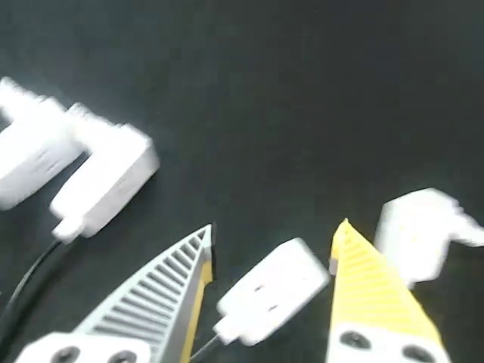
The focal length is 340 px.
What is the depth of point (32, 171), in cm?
18.3
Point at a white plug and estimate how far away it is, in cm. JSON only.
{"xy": [283, 283], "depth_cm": 18.2}
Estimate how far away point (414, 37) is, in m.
0.29
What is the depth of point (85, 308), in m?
0.18
